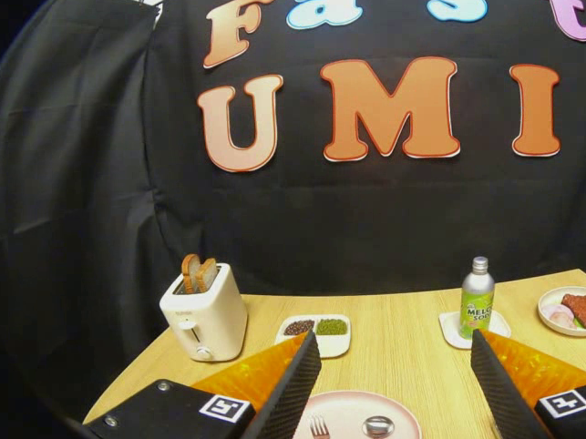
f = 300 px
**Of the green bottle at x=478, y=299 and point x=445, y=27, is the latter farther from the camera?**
Yes

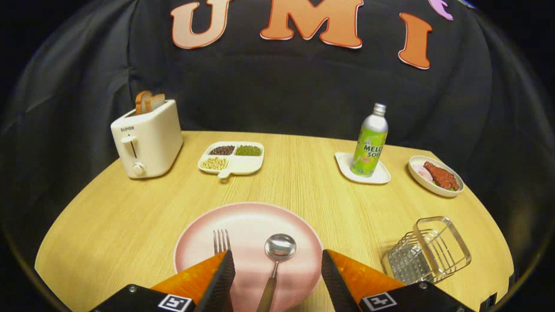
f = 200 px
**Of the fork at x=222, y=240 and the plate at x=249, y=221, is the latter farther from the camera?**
Yes

